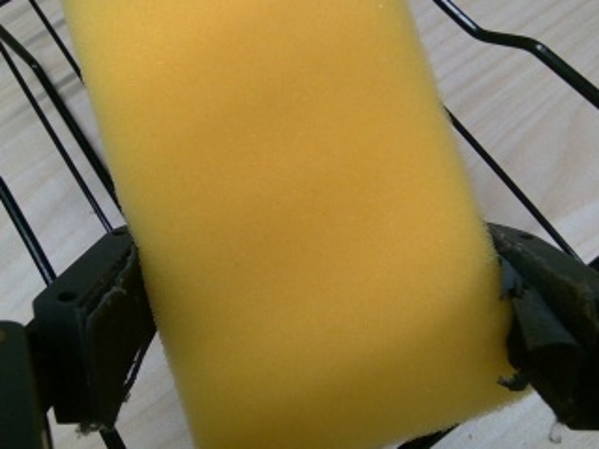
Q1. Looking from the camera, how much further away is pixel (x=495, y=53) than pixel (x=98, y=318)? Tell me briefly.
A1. Relative to pixel (x=98, y=318), pixel (x=495, y=53) is further back by 0.111 m.

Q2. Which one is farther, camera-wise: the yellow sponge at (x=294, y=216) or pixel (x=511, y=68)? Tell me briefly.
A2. Of the two, the yellow sponge at (x=294, y=216) and pixel (x=511, y=68), the farther is pixel (x=511, y=68).

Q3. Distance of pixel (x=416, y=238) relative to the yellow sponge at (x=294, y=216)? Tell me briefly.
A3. Going straight from the yellow sponge at (x=294, y=216) to pixel (x=416, y=238) covers 0.024 m.

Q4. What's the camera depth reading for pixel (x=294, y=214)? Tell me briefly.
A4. Pixel (x=294, y=214) lies at roughly 0.079 m from the camera.

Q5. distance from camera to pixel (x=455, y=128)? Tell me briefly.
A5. Pixel (x=455, y=128) is at a depth of 0.167 m.

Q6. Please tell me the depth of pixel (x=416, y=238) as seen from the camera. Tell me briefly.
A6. The distance from the camera to pixel (x=416, y=238) is 0.080 m.

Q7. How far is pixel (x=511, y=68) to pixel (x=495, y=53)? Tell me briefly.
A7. Pixel (x=511, y=68) and pixel (x=495, y=53) sit about 0.010 m from each other.

